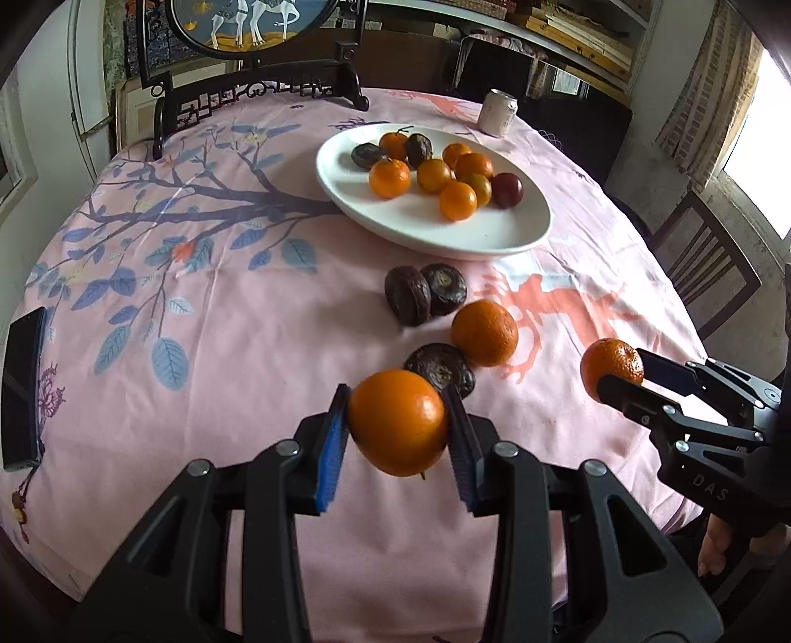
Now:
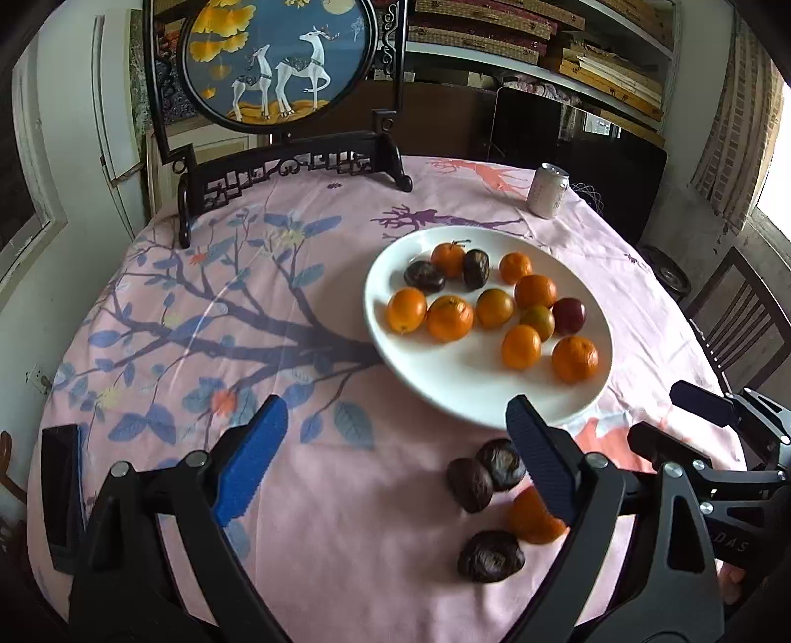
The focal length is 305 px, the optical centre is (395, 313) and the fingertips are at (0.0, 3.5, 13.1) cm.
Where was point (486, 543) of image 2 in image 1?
[429, 352]
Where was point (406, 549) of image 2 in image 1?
[344, 365]
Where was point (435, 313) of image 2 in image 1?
[376, 169]
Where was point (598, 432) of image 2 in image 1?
[544, 287]
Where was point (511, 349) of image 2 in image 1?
[447, 200]
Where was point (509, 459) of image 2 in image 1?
[448, 281]
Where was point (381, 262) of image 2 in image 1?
[332, 143]
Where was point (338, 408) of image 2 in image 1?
[286, 243]
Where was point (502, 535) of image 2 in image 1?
[445, 347]
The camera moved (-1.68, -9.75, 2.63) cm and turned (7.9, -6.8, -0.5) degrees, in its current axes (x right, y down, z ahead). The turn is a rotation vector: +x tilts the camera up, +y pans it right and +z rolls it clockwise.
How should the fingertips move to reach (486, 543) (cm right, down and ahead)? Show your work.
Same point in image 1: (429, 352)
Lens distortion: too large to triangulate
Depth ≈ 14.5 cm
Right of the camera ≈ 5.7 cm
Down from the camera ≈ 14.5 cm
From the fingertips = (right, down, depth) - fingertips = (5.7, 14.5, 14.5) - (0.0, 3.5, 13.1) = (5.7, 11.0, 1.4) cm
Between the fingers? no
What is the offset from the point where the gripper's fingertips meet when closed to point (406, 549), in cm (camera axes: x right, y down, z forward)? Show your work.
Same point in image 1: (344, 365)
Lens distortion: too large to triangulate
Depth ≈ 15.6 cm
Right of the camera ≈ 0.7 cm
Down from the camera ≈ 15.5 cm
From the fingertips = (right, down, depth) - fingertips = (0.7, 15.5, 15.6) - (0.0, 3.5, 13.1) = (0.7, 12.0, 2.5) cm
Between the fingers? no
